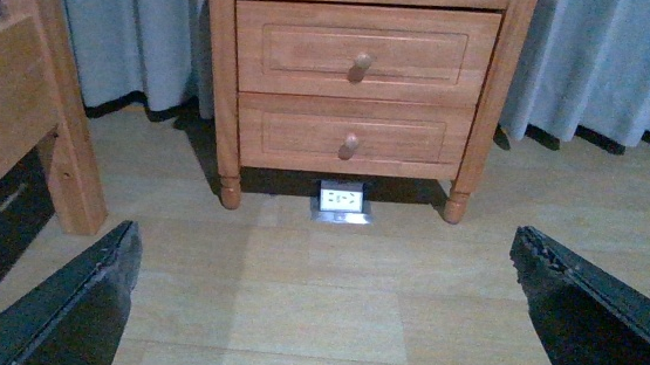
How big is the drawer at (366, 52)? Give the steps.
Real size: about 36.1 cm
Edges: (238, 45), (488, 60)
Apparent size = sqrt((488 - 238)^2 + (60 - 45)^2) = 250 px
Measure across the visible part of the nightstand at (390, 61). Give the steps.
Real size: about 43.4 cm
Edges: (212, 50), (513, 70)
Apparent size = sqrt((513 - 212)^2 + (70 - 50)^2) = 302 px
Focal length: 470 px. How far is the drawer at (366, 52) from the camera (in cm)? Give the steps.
Distance from the camera = focal length * real size / apparent size = 470 * 36.1 / 250 = 67.9 cm
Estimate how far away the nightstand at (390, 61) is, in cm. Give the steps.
Distance from the camera = focal length * real size / apparent size = 470 * 43.4 / 302 = 67.5 cm
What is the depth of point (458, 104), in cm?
70.6
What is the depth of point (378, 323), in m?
0.683
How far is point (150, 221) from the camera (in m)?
0.866
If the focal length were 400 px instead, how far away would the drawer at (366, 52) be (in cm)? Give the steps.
Distance from the camera = focal length * real size / apparent size = 400 * 36.1 / 250 = 57.8 cm
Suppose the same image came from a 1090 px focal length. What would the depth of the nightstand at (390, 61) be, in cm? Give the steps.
Distance from the camera = focal length * real size / apparent size = 1090 * 43.4 / 302 = 156.6 cm
